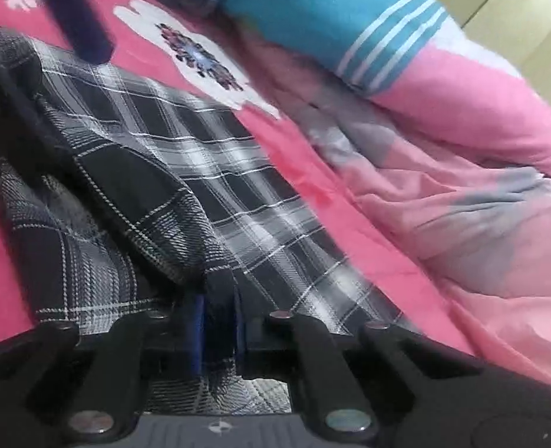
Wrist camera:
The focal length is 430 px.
Operator: Is the plaid garment at (201, 163) or the spot at pixel (362, 5) the nearer one?
Robot: the plaid garment at (201, 163)
Operator: Can you tell me which is farther away, the spot at pixel (340, 50) or the spot at pixel (486, 392)?
Robot: the spot at pixel (340, 50)
Operator: From the camera, how far is the spot at pixel (3, 183)?
Robot: 14.1 centimeters
Operator: How far away from the viewer does the spot at pixel (269, 254) sit?
Robot: 27.0 centimeters
